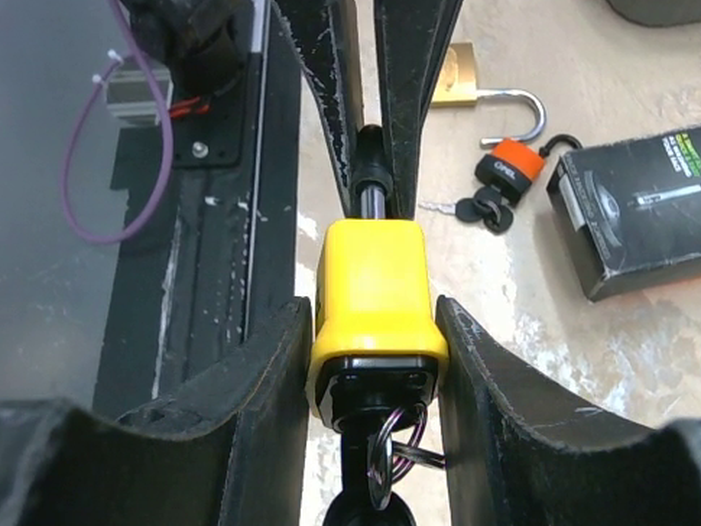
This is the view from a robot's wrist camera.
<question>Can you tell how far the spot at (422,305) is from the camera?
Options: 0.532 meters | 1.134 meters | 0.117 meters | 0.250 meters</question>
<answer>0.117 meters</answer>
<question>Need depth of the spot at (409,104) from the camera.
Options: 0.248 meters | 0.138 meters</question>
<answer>0.138 meters</answer>
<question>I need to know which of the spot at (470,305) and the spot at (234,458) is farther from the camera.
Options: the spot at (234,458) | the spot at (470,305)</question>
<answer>the spot at (470,305)</answer>
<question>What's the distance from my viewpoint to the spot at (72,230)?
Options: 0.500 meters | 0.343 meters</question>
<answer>0.500 meters</answer>
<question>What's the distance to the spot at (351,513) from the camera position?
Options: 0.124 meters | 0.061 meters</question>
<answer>0.124 meters</answer>
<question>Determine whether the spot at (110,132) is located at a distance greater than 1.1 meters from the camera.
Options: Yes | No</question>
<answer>No</answer>
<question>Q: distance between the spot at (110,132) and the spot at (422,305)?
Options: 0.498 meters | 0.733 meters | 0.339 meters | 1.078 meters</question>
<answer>0.498 meters</answer>
